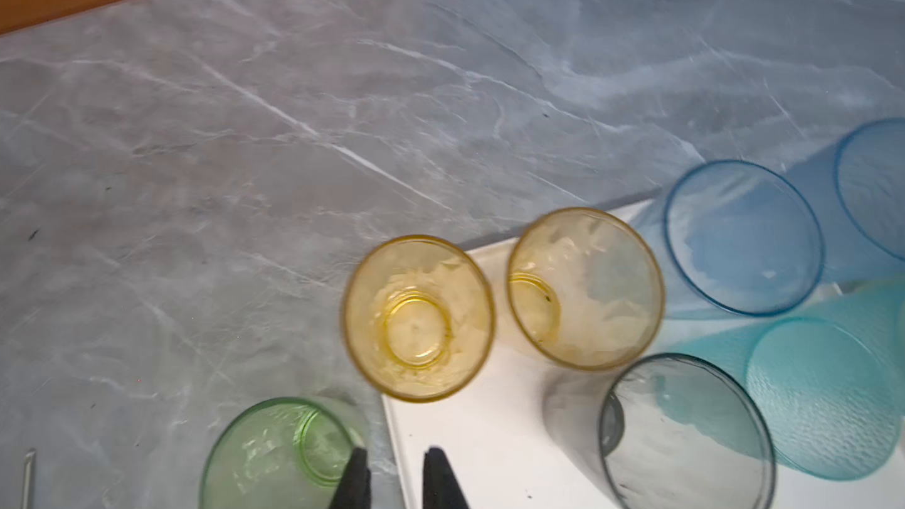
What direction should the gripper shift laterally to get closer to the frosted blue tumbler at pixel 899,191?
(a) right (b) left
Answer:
a
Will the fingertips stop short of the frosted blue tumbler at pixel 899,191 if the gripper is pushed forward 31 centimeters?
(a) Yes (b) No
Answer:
b
